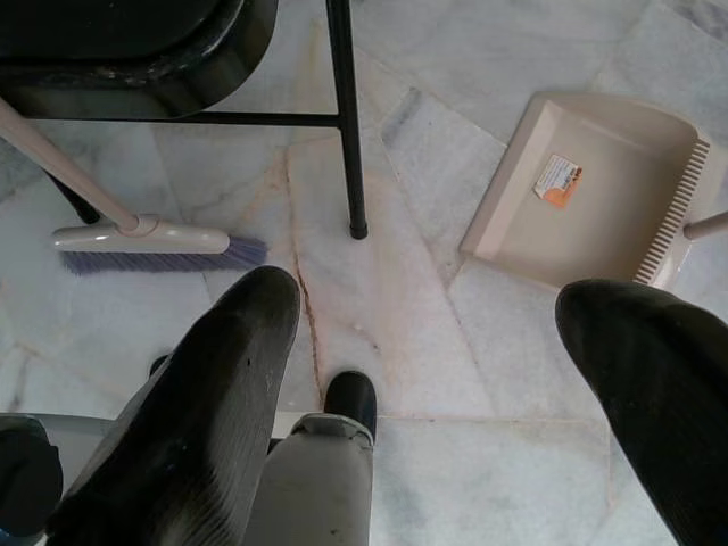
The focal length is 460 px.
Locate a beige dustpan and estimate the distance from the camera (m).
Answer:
(592, 193), 0.625 m

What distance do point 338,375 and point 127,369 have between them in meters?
0.316

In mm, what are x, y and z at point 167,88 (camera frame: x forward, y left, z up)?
(258, 113, 105)

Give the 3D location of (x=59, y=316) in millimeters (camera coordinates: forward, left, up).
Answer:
(694, 467, -66)

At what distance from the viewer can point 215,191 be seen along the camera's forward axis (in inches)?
27.12

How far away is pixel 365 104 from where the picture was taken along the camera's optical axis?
2.237ft

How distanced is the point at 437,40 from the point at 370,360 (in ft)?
1.582

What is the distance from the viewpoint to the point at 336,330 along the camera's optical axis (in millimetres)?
657

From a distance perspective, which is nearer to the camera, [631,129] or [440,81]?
[631,129]

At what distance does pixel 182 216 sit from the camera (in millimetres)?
690

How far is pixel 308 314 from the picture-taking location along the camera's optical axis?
664 millimetres

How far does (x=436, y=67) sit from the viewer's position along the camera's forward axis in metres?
0.676

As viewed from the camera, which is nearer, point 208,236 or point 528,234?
point 208,236

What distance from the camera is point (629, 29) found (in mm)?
660

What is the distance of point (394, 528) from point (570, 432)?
27.3 centimetres

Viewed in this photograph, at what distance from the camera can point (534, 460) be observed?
62.0 cm

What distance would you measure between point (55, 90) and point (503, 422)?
23.77 inches

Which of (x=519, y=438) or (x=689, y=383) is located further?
(x=519, y=438)
